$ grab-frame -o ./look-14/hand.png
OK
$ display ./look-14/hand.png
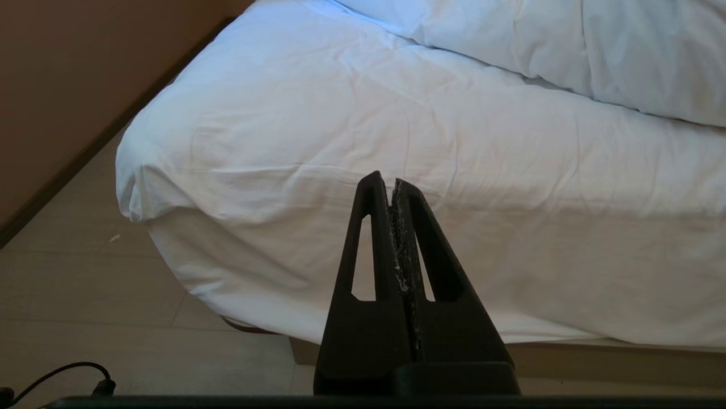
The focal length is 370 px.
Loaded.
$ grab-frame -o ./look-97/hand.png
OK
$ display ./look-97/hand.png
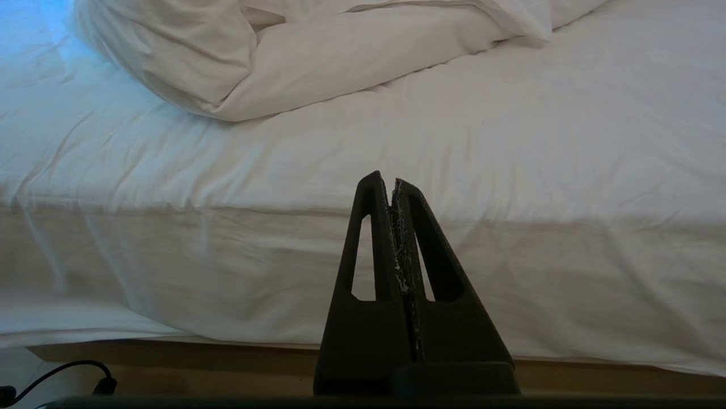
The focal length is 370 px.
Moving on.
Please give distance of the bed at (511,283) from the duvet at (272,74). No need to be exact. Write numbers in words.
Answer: Thirty-four centimetres
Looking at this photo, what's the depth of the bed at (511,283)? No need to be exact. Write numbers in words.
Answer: Forty centimetres
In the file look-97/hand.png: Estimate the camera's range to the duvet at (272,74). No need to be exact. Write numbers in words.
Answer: Thirty-nine centimetres
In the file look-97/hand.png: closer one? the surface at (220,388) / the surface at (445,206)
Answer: The surface at (445,206)
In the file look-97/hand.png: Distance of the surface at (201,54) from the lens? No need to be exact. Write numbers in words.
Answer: Thirty-five centimetres
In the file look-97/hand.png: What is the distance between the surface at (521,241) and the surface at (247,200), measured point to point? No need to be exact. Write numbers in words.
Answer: Twenty-eight centimetres
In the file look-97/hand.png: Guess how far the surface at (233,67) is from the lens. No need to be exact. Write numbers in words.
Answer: Thirty-eight centimetres
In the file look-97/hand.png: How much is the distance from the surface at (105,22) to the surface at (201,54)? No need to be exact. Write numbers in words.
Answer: Nine centimetres
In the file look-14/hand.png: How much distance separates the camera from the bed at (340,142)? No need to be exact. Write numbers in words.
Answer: Forty-two centimetres
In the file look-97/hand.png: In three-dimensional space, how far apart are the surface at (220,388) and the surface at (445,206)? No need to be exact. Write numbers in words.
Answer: Sixty-seven centimetres
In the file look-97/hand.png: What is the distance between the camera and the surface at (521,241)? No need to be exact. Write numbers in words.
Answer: Thirty-seven centimetres
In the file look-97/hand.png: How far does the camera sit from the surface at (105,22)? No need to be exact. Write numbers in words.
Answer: Thirty-three centimetres
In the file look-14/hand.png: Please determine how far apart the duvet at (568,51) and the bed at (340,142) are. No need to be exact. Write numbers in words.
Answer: Thirty-one centimetres
